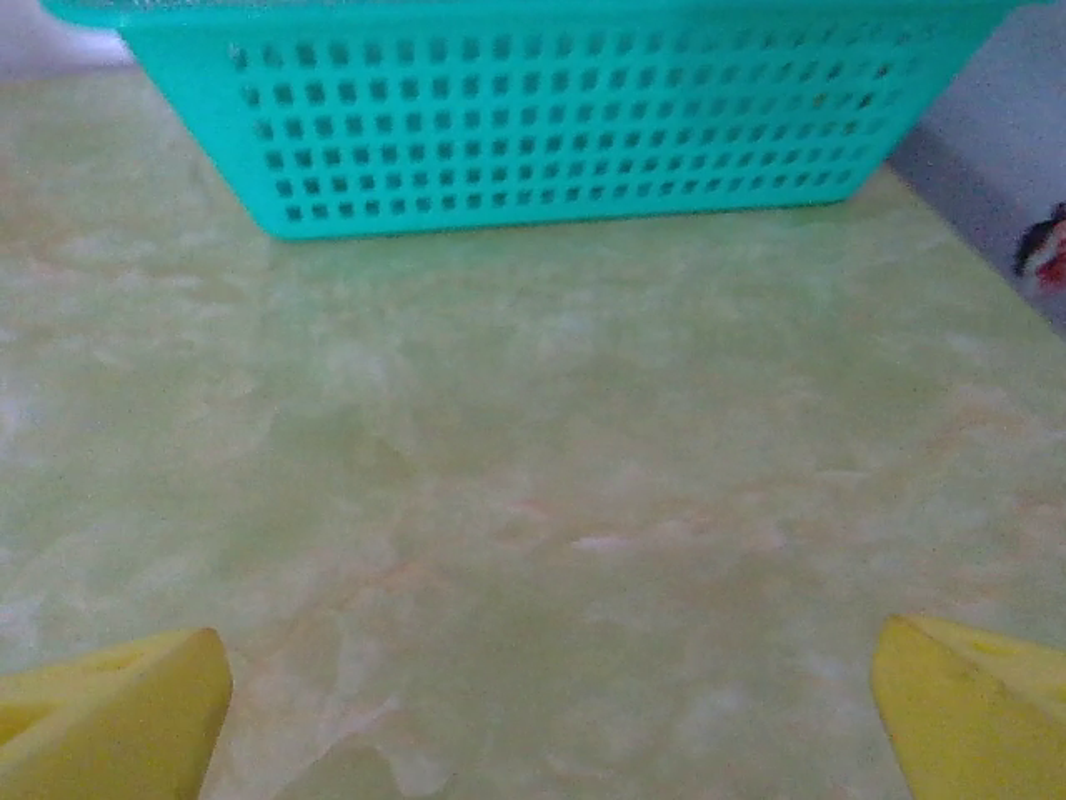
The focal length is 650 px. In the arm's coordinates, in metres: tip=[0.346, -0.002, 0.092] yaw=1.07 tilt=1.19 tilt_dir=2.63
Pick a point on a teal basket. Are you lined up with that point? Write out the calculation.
Teal basket: at (567, 117)
Going straight down, the gripper lands at: (544, 788)
Gap right in the picture ≈ 0.011 m
Gap up in the picture ≈ 0.205 m
Picture right, in the arm's axes = (cos(yaw), sin(yaw)) = (cos(1.07), sin(1.07)) = (0.480, 0.877)
Picture up, in the arm's axes = (-sin(yaw), cos(yaw)) = (-0.877, 0.480)
Move = gap right × picture right + gap up × picture up = 0.011 × (0.480, 0.877) + 0.205 × (-0.877, 0.480) = (-0.175, 0.108) m
New position = tip + move = (0.346, -0.002) + (-0.175, 0.108) = (0.171, 0.106) m
Length of the move = √((-0.175)² + 0.108²) = 0.206 m
Lined up (within 0.02 m)? 0.206 ≥ 0.02, so no
